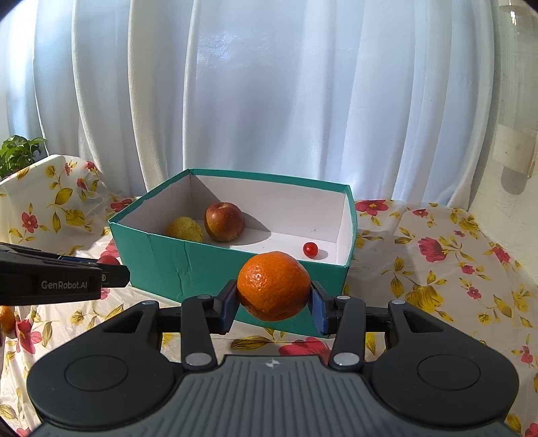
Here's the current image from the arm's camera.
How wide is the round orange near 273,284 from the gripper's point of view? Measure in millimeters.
Around 37 millimeters
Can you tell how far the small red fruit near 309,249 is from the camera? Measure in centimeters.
Around 38.8 centimeters
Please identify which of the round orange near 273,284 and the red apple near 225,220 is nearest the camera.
The round orange
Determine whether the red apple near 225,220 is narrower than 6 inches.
Yep
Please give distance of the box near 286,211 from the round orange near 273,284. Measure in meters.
Around 0.314 meters
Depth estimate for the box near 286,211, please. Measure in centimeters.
Around 42.8 centimeters
